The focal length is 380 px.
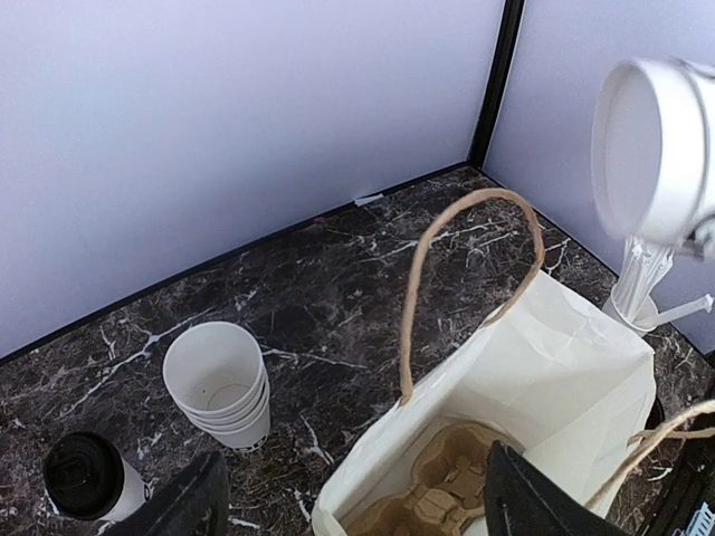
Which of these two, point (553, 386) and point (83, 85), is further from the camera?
point (83, 85)

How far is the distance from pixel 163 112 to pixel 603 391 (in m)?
0.548

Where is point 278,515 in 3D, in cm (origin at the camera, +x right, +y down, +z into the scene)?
(-7.5, 26.4, 35.0)

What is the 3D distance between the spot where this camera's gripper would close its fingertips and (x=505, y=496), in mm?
39

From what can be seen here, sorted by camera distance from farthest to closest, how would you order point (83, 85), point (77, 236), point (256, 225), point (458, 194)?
point (458, 194) → point (256, 225) → point (77, 236) → point (83, 85)

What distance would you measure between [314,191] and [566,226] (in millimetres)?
564

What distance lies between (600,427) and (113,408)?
52.7 centimetres

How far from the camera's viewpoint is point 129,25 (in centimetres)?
32.6

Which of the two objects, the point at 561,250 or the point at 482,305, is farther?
the point at 561,250

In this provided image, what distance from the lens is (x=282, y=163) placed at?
1.935 ft

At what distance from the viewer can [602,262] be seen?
654 mm

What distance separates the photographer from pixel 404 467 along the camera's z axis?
38.2 centimetres

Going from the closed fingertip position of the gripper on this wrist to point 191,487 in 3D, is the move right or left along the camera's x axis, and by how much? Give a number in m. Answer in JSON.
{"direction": "left", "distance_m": 0.037}

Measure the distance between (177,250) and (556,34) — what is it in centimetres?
82.2

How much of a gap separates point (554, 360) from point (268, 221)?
516 millimetres

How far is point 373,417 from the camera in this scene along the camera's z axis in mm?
439

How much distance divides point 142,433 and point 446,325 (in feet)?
1.431

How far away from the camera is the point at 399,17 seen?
0.529 meters

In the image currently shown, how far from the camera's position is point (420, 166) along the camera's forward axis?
2.630 ft

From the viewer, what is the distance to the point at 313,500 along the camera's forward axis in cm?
36.5

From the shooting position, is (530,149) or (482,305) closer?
(482,305)

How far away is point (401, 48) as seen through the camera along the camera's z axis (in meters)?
0.575

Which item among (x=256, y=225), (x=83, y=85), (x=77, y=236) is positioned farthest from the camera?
(x=256, y=225)

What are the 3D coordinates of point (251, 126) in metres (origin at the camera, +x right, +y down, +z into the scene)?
(-0.139, -0.207, 0.517)

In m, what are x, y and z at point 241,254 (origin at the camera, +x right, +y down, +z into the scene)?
(-0.175, -0.026, 0.613)

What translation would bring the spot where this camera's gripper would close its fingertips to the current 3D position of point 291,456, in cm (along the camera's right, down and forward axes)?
(-6.8, 15.9, 30.8)

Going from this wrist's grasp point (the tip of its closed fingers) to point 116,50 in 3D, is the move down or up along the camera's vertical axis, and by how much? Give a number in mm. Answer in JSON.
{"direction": "up", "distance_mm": 307}
